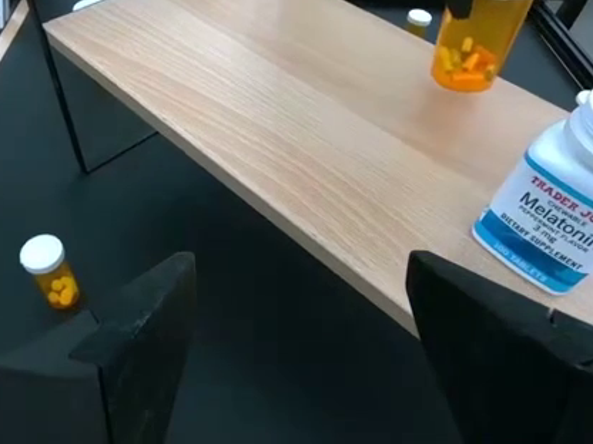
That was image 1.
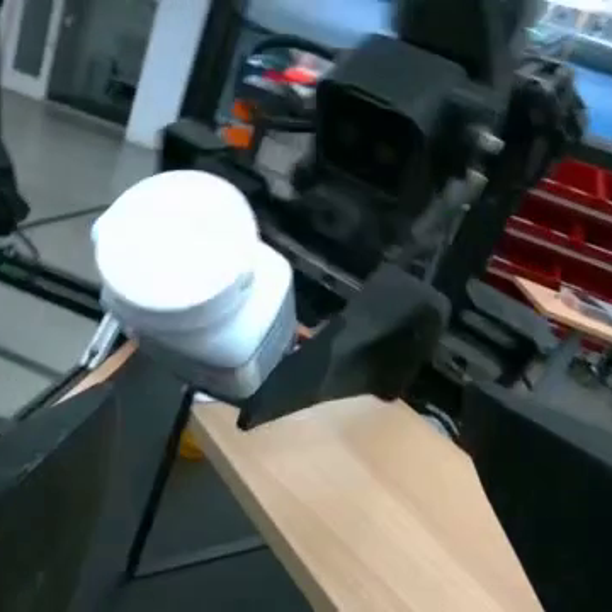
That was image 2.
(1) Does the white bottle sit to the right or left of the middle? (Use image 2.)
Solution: Left
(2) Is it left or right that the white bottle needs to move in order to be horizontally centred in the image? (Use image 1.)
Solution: Left
